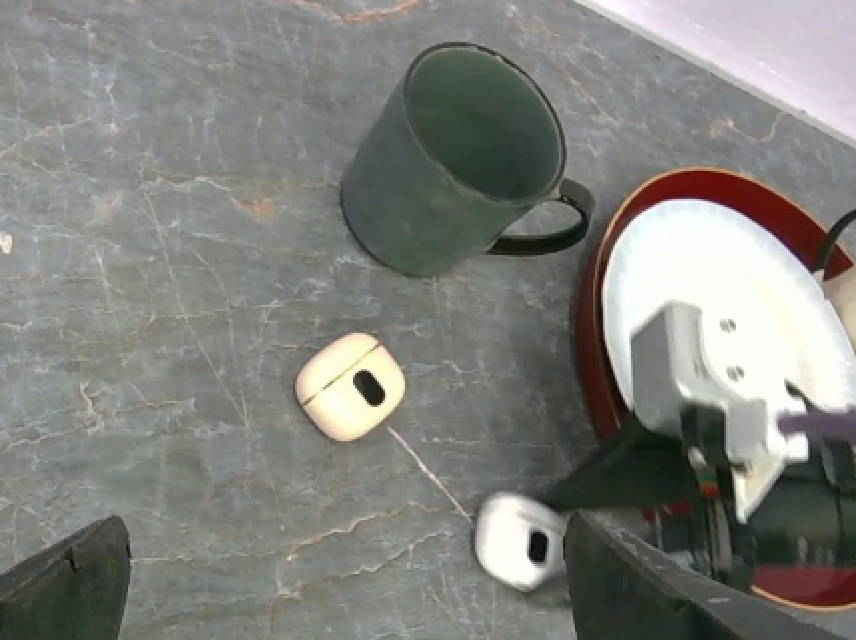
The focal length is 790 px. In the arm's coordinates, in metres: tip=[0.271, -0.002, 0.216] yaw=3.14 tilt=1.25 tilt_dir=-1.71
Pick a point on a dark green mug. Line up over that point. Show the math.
Dark green mug: at (465, 144)
Where the gripper would land: (160, 630)
Error right in the picture ≈ 0.138 m
Error up in the picture ≈ 0.261 m
Picture right, in the arm's axes = (cos(yaw), sin(yaw)) = (cos(3.14), sin(3.14)) = (-1.000, 0.002)
Picture up, in the arm's axes = (-sin(yaw), cos(yaw)) = (-0.002, -1.000)
Move = error right * picture right + error up * picture up = 0.138 * (-1.000, 0.002) + 0.261 * (-0.002, -1.000) = (-0.139, -0.261) m
Goal = tip + move = (0.271, -0.002) + (-0.139, -0.261) = (0.132, -0.263) m
Length of the move = sqrt((-0.139)^2 + (-0.261)^2) = 0.296 m
Lined up before moving (within 0.02 m)? 0.296 >= 0.02, so no
